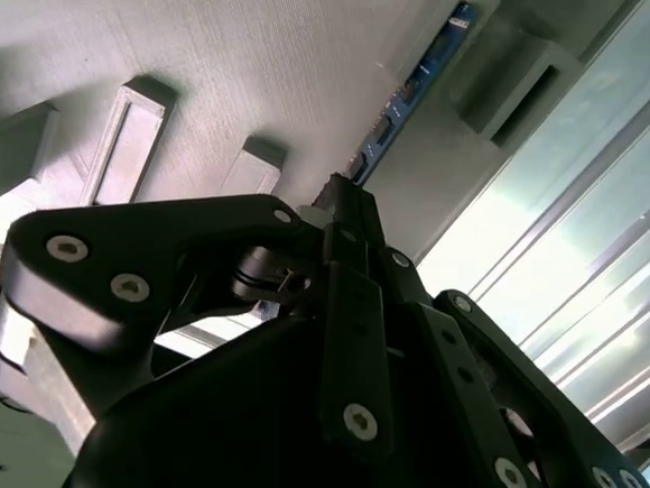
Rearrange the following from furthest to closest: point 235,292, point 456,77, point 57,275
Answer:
point 456,77, point 235,292, point 57,275

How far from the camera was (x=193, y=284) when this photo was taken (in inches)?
3.95

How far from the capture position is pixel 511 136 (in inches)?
5.94

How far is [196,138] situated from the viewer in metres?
0.174

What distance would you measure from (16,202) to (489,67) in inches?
8.14

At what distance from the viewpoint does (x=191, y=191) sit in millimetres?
185

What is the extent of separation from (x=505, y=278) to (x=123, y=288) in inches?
7.48

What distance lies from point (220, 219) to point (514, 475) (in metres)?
0.074

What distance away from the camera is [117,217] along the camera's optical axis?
8.5cm

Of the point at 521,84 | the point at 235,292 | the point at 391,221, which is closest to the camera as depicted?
the point at 235,292

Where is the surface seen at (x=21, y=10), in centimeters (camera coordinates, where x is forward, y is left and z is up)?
(14.9, 10.6, 8.1)

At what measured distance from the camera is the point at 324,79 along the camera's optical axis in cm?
16.3

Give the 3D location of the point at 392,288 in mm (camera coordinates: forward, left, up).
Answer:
(114, -17, -11)

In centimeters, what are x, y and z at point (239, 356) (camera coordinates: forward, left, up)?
(7.5, 1.5, -1.9)

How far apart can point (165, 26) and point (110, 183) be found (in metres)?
0.064

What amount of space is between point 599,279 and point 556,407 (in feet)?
0.489

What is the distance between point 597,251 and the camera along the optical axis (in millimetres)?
211

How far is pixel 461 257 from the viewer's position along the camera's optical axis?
212mm

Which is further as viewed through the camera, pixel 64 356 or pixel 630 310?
pixel 630 310

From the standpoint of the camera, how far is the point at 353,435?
0.209 ft

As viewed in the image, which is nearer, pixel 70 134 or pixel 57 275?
pixel 57 275

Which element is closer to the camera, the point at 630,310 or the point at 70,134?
the point at 70,134

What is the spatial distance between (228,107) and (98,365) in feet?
0.398
